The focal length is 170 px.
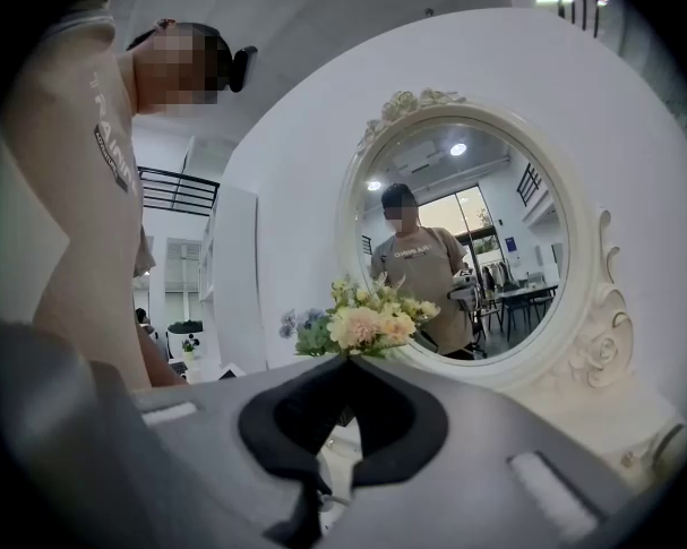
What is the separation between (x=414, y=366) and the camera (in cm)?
30.9

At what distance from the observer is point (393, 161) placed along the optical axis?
16.32 inches

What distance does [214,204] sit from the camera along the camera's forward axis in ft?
3.45

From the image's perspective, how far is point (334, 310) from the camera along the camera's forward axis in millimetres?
350

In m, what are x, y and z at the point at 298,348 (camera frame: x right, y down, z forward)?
(-0.126, 0.205, 0.448)

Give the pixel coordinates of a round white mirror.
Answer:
(467, 243)

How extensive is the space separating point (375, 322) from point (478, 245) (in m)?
0.27

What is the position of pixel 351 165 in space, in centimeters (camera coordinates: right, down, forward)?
(2.2, -31.2, 43.8)

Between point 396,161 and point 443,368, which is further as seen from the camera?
point 396,161

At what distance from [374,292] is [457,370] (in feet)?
0.77

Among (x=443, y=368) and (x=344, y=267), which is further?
(x=344, y=267)

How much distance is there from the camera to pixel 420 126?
34.7 cm

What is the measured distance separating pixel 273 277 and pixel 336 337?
0.64 m

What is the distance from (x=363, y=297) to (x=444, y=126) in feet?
1.61

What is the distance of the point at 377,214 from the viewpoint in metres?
0.44

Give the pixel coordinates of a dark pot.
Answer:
(426, 340)

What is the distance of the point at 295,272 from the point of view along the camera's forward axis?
26.29 inches

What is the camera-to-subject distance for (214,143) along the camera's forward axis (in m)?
2.83

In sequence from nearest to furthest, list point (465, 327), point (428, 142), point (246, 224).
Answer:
1. point (465, 327)
2. point (428, 142)
3. point (246, 224)
